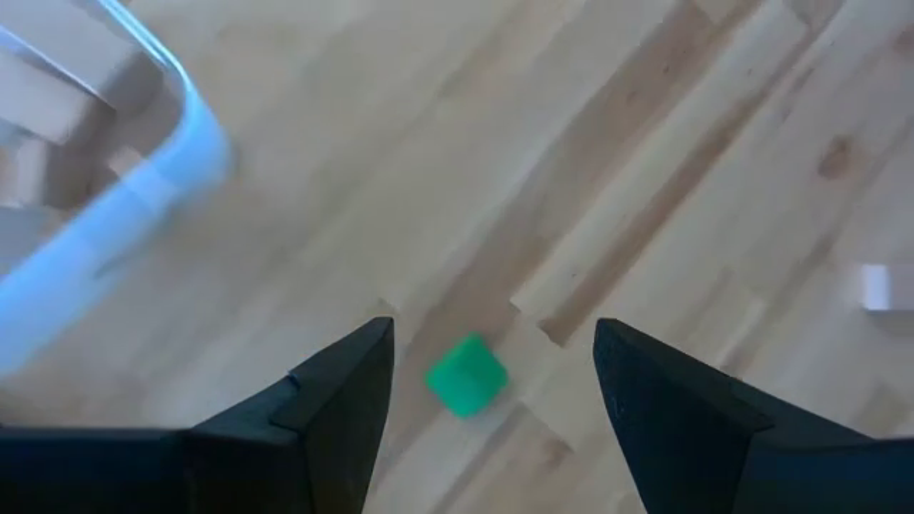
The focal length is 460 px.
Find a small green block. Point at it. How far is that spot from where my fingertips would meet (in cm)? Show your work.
Where the fingertips would meet: at (503, 342), depth ~ 11.0 cm
Small green block: at (467, 377), depth ~ 25.2 cm
Ahead = object depth - fingertip depth = 25.2 - 11.0 = 14.2 cm
Right of the fingertips ~ -0.6 cm
Down from the fingertips ~ 4.4 cm
Straight-line distance = sqrt(ahead**2 + right**2 + down**2) = sqrt(14.2**2 + (-0.6)**2 + 4.4**2) = 14.9 cm
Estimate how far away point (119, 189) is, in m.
0.170
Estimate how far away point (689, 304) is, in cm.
29.2
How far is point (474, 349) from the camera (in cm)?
25.9
